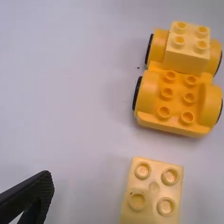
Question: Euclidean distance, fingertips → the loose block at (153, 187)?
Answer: Around 1.4 cm, I'd say.

